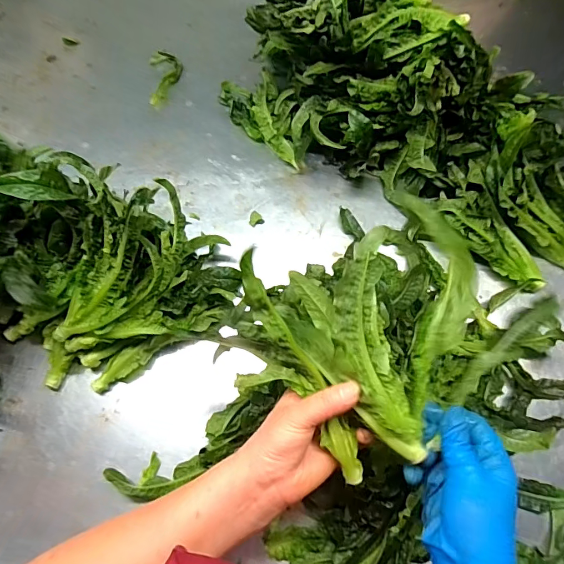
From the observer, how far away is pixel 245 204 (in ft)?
1.85

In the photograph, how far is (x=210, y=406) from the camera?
47.1 centimetres

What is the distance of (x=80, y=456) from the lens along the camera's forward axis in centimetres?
44.9

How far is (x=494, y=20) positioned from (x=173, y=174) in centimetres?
60.1

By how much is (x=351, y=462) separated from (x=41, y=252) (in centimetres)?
37.0

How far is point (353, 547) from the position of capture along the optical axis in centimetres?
39.7

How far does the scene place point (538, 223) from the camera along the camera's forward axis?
50.3 cm

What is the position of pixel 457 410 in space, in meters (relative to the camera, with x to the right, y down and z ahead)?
(0.139, 0.102, 0.328)

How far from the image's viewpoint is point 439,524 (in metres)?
0.30

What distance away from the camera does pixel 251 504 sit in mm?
310

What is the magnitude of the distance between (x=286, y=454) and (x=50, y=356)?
31.6 centimetres

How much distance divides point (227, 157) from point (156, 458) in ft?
1.31

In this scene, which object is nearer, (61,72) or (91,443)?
(91,443)

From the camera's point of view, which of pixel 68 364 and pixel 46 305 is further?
pixel 68 364

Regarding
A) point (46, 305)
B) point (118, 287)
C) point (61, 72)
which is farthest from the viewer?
point (61, 72)

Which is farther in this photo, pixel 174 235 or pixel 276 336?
pixel 174 235

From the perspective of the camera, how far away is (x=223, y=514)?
0.30 m

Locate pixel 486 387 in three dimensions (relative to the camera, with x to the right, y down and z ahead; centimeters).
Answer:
(22.1, 11.4, 45.0)

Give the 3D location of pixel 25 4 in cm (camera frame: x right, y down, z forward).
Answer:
(-43.7, -47.4, 70.7)

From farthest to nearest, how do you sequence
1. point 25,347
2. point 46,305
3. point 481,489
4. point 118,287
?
point 25,347
point 118,287
point 46,305
point 481,489

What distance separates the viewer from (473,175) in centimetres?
50.8

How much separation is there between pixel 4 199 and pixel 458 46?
1.731 feet

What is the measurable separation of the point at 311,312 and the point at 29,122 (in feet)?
1.84
